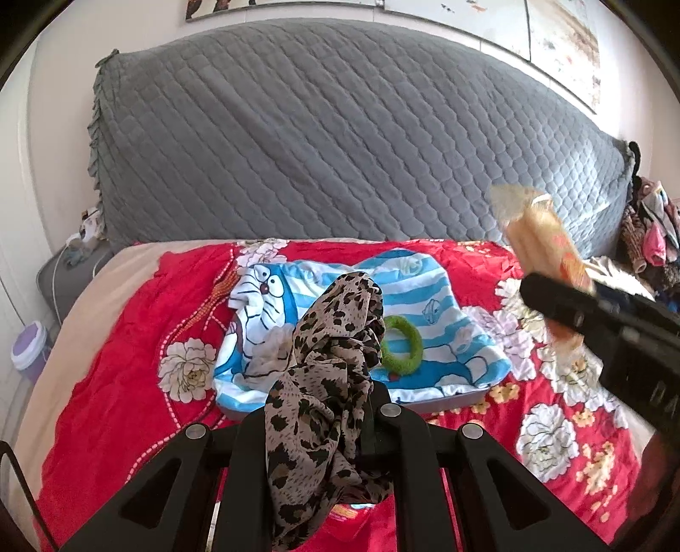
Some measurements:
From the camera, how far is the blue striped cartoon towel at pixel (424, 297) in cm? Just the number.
39.2

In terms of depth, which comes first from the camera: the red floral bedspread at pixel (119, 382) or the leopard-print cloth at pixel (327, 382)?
leopard-print cloth

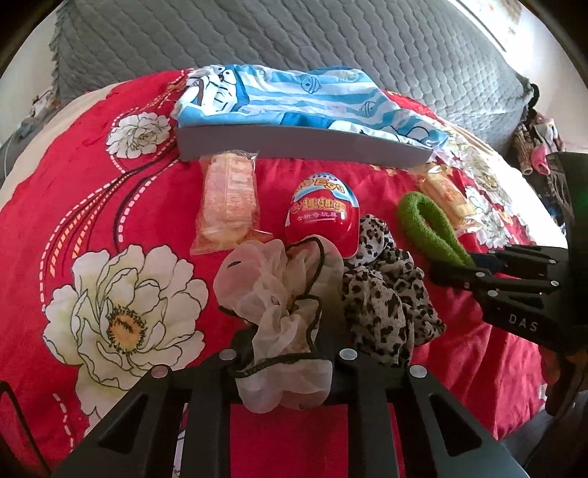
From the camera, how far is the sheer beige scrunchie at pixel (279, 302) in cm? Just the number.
9.2

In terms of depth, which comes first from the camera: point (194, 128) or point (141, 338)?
point (141, 338)

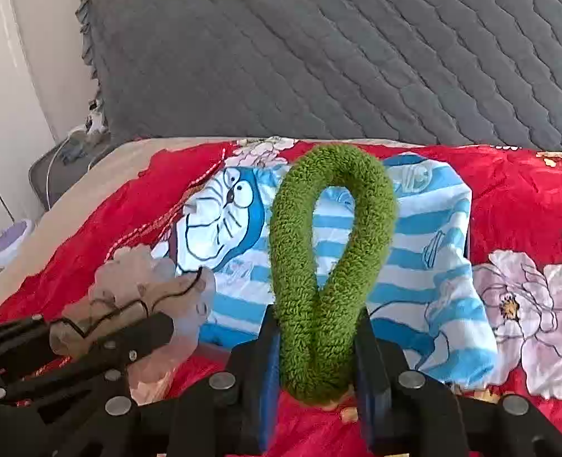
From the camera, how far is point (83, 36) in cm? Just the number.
68.6

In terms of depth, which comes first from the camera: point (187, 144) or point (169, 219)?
point (169, 219)

